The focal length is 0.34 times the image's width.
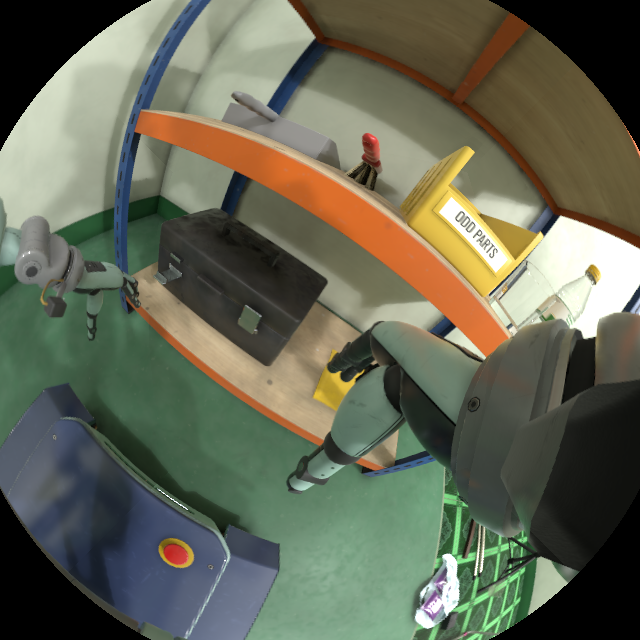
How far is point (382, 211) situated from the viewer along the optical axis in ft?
0.590

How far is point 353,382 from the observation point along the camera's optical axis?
0.613 metres

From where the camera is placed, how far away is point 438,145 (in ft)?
1.315

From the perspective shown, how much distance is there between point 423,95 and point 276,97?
0.431 meters

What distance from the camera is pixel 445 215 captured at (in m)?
0.194

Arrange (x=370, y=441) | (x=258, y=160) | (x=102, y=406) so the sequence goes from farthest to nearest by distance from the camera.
(x=102, y=406) > (x=258, y=160) > (x=370, y=441)

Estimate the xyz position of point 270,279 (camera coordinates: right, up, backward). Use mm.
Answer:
(-101, 83, -434)

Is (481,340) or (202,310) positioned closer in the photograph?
(481,340)

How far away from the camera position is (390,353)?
0.096 meters

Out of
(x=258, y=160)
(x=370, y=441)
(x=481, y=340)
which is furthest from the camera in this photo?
(x=481, y=340)

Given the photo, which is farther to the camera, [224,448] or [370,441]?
[224,448]

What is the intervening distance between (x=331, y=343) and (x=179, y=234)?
523 millimetres

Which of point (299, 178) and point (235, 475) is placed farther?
point (235, 475)

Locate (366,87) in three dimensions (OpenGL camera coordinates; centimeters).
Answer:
(13.2, 65.9, -35.3)

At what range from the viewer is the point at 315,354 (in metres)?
0.616

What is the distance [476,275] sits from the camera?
0.218m

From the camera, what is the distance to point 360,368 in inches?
8.11

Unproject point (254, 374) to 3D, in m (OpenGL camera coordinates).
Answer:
(-0.151, -0.125, -0.475)

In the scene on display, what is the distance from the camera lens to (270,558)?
0.672 ft

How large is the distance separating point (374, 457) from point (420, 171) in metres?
0.782

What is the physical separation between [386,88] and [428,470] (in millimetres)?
1291

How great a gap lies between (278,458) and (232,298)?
0.395 meters

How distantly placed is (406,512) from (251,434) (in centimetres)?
57.0
